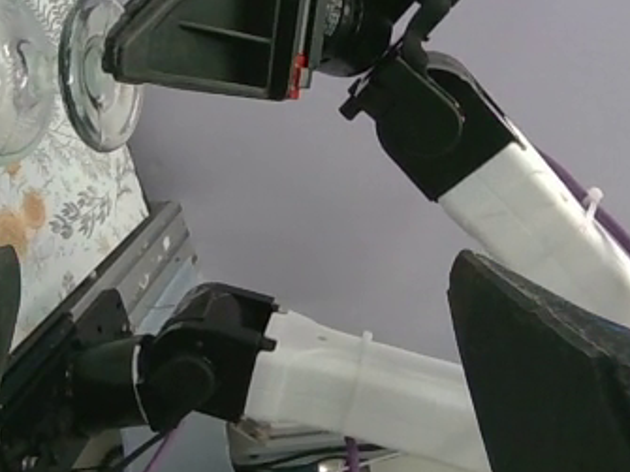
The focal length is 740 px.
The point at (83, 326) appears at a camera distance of 21 in.
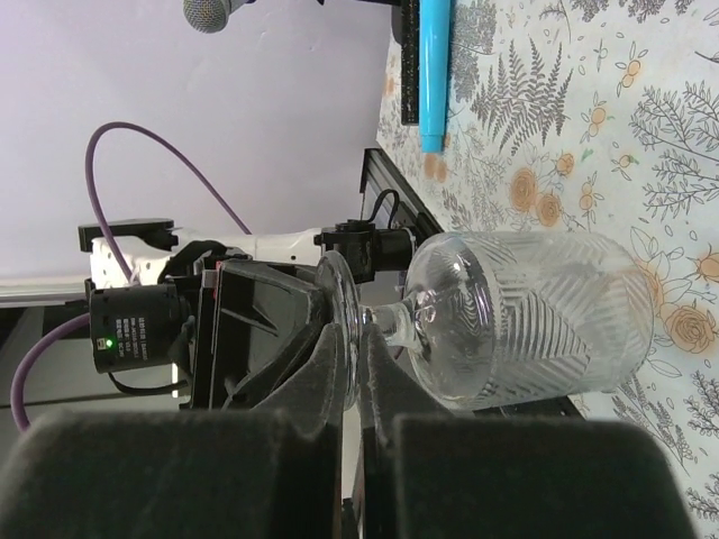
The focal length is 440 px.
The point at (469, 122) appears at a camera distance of 19 in.
